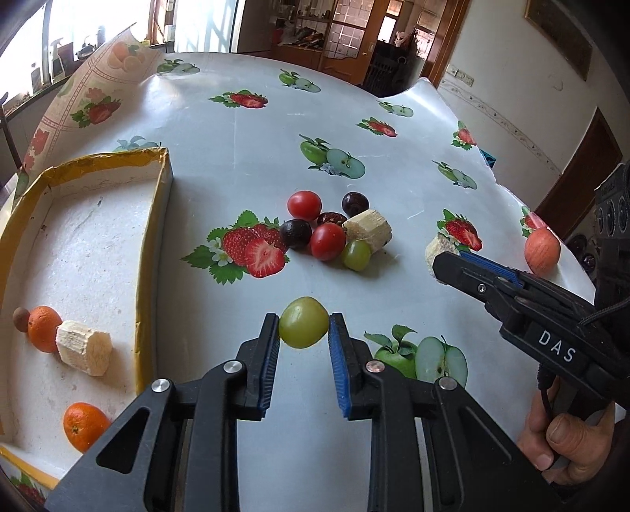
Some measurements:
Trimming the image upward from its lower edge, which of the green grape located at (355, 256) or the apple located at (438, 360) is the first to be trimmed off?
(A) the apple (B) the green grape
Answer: (A)
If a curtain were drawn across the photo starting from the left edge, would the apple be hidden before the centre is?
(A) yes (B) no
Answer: (B)
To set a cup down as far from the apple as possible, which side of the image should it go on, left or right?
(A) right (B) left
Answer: (B)
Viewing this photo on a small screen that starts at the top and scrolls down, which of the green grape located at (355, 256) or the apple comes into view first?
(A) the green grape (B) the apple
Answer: (A)
